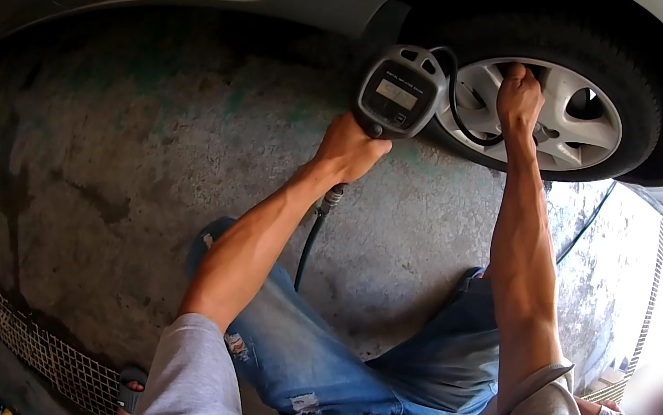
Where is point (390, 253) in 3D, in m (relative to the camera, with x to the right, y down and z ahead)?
(0.151, 0.117, 0.709)

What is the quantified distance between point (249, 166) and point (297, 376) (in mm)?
485

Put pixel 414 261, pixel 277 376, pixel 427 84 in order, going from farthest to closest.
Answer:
pixel 414 261, pixel 277 376, pixel 427 84

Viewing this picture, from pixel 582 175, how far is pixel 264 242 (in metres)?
0.726

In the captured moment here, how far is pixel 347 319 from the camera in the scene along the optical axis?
0.691 m

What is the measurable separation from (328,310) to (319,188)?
42.5cm

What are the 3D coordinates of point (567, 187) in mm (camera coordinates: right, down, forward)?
(879, -102, 800)

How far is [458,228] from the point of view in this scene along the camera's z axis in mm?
738

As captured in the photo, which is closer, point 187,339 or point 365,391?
point 187,339

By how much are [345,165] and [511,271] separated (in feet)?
0.802

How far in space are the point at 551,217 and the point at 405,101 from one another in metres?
0.852

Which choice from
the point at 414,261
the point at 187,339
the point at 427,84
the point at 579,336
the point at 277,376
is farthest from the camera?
the point at 579,336

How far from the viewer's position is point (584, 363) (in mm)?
816

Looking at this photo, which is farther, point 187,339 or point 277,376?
point 277,376

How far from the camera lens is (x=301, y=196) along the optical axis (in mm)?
352

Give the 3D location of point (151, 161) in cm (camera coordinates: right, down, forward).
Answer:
(-46.8, -12.7, 62.7)

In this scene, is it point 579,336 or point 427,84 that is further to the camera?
point 579,336

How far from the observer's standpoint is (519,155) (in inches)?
12.27

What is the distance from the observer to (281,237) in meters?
0.350

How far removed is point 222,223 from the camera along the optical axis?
0.412 meters

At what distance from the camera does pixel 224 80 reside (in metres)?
0.654

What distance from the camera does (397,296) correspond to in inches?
27.96

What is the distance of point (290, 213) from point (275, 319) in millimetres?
155
